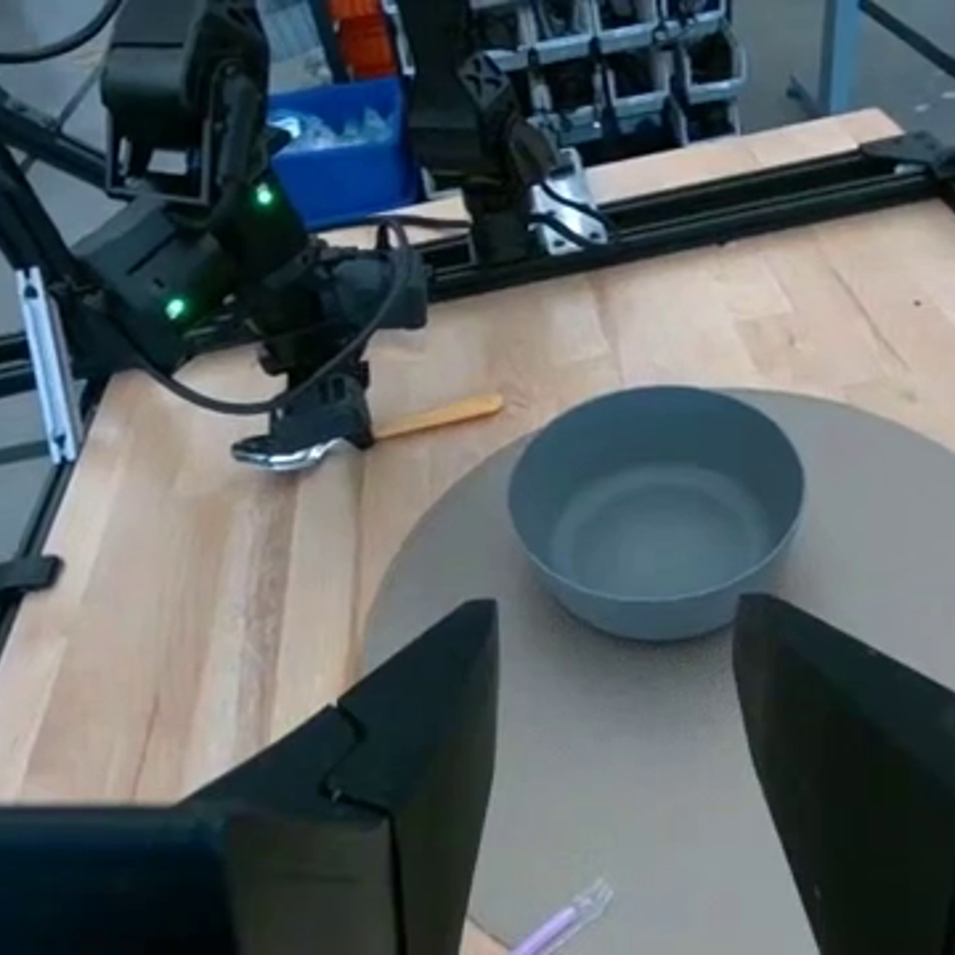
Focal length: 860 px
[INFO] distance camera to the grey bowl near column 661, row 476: 53.2 cm.
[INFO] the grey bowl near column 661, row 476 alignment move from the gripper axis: Right by 6.6 cm; down by 12.8 cm.
